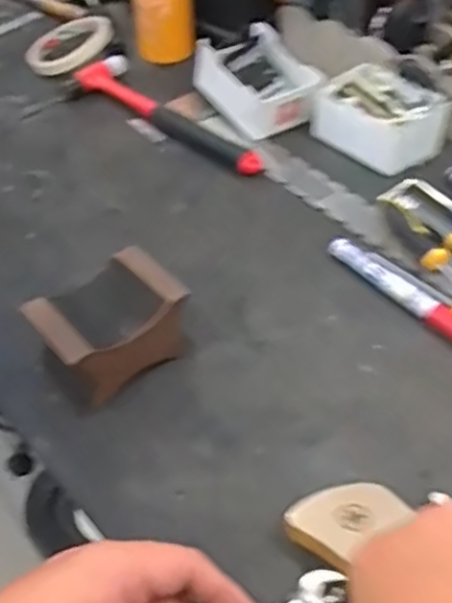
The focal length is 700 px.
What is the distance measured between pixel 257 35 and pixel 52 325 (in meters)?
0.405

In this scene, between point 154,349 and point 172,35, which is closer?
point 154,349

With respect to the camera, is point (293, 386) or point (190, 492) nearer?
point (190, 492)

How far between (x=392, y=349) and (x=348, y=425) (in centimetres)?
7.7

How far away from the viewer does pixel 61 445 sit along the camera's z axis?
462mm

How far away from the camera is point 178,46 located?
0.770 metres

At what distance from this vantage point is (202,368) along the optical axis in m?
0.494

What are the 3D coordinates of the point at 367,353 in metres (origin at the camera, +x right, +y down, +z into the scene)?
(0.098, 0.036, 0.503)

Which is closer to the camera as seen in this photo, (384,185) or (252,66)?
(384,185)

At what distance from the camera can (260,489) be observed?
0.424m

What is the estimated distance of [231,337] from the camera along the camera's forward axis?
1.684 ft

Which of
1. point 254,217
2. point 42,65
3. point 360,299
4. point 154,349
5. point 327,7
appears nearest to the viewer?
point 154,349

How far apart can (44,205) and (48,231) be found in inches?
1.51

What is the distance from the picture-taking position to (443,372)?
490 mm

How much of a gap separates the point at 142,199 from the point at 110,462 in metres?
0.268

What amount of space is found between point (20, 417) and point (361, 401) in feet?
0.734

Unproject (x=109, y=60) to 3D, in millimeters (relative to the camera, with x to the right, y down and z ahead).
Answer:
(-128, -265, 761)

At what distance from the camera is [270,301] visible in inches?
21.08

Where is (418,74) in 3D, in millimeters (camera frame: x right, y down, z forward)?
(174, -206, 649)

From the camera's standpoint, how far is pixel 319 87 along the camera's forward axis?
0.664 meters

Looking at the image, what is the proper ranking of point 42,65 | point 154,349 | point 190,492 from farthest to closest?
1. point 42,65
2. point 154,349
3. point 190,492

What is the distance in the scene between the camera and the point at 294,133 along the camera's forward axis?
0.693 meters

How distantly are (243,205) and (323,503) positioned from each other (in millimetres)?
291
